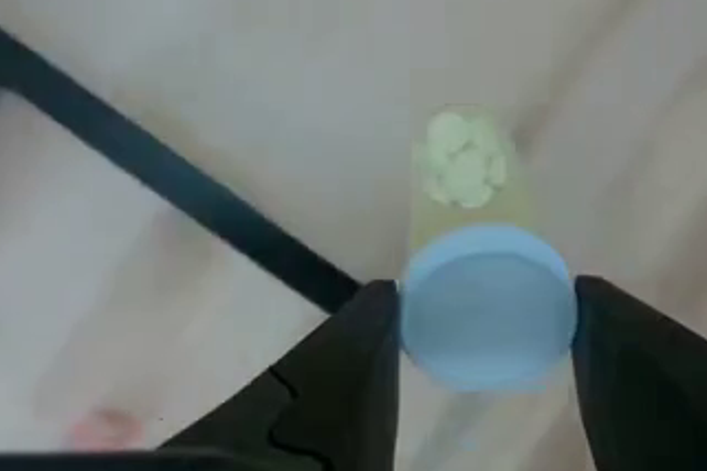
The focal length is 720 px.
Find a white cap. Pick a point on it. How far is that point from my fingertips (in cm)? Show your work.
Where the fingertips would meet: at (482, 314), depth ≈ 11.0 cm
White cap: at (485, 289), depth ≈ 10.0 cm
Forward = object depth - fingertip depth = 10.0 - 11.0 = -1.0 cm
Right of the fingertips ≈ 0.0 cm
Down from the fingertips ≈ -0.5 cm
Straight-line distance = sqrt(forward^2 + right^2 + down^2) = sqrt((-1.0)^2 + 0.0^2 + (-0.5)^2) = 1.1 cm
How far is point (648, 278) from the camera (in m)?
0.370
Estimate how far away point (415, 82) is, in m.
0.213
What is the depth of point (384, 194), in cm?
21.1
